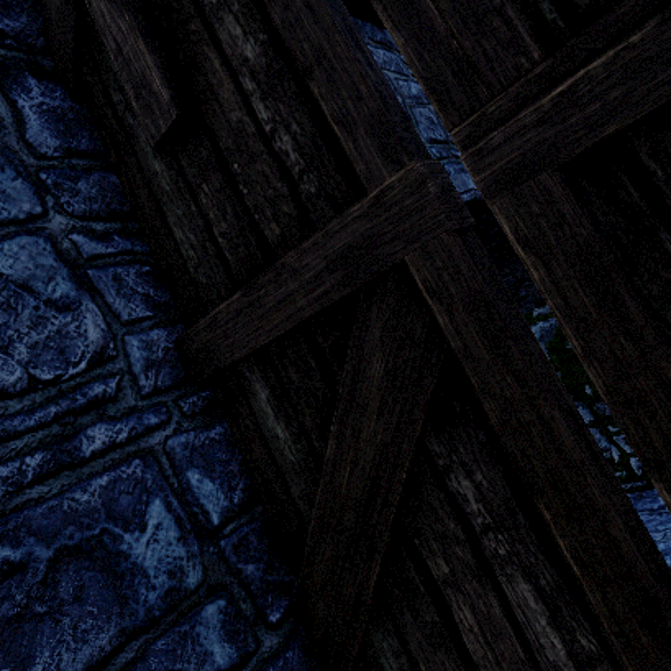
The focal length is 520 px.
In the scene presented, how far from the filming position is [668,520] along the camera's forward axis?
5.78 m

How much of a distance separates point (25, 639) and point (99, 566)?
0.27 meters

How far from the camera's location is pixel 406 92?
5518mm

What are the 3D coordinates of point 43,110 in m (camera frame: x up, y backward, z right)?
(1.04, -2.19, -1.35)

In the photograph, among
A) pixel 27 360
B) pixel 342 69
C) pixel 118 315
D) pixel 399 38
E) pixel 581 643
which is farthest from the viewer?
pixel 118 315

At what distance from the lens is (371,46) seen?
539cm

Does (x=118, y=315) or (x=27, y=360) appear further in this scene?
(x=118, y=315)

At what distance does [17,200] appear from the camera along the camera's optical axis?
1.95 m

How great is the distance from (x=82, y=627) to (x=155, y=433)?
2.18 feet

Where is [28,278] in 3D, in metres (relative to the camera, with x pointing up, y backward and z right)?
(0.22, -1.87, -1.19)

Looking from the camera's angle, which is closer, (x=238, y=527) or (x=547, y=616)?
(x=547, y=616)

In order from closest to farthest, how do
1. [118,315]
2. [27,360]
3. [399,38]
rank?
[399,38]
[27,360]
[118,315]

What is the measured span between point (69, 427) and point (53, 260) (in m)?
0.68

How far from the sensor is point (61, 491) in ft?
5.61

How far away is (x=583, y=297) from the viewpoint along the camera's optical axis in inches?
51.0

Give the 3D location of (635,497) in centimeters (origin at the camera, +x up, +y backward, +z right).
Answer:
(-175, -653, 326)

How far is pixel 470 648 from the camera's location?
72.5 inches

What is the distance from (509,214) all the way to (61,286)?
1642 millimetres

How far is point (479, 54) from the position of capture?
4.22 ft

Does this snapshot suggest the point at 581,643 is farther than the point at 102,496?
No

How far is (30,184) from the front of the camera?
201cm

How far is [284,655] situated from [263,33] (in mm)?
2284

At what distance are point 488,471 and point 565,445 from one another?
0.96 feet
